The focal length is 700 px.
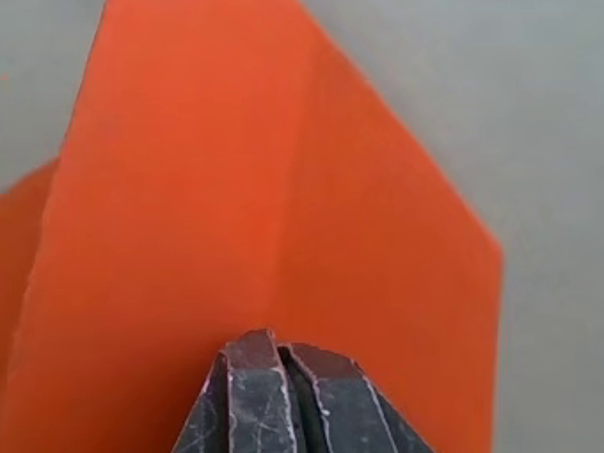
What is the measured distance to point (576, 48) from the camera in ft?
0.488

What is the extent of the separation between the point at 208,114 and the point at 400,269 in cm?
4.1

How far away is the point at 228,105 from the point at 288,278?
0.099 ft

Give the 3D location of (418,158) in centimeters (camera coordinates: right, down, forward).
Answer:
(2.2, -1.3, 13.5)

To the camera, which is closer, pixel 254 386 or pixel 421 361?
pixel 254 386

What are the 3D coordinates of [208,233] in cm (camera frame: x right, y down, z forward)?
(-1.5, 0.1, 10.7)

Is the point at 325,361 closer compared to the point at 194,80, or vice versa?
the point at 325,361

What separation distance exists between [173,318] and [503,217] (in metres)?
0.067

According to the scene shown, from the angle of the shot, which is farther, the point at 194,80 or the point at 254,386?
the point at 194,80

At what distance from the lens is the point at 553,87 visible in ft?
0.474

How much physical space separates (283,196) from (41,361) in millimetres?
52

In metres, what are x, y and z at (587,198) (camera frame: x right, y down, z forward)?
(0.051, -0.005, 0.131)

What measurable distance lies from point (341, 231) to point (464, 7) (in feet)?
0.221

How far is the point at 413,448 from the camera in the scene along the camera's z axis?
2.72 inches

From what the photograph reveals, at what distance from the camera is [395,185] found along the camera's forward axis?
0.422 feet

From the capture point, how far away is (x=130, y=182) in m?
0.099

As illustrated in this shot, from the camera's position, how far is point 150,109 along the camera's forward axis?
0.343 ft

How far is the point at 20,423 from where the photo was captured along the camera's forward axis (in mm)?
76

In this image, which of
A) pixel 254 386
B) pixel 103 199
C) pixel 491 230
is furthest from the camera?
pixel 491 230

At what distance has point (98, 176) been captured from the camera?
0.095 metres

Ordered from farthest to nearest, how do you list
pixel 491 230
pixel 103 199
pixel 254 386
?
1. pixel 491 230
2. pixel 103 199
3. pixel 254 386

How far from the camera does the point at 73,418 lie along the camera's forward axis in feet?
0.265
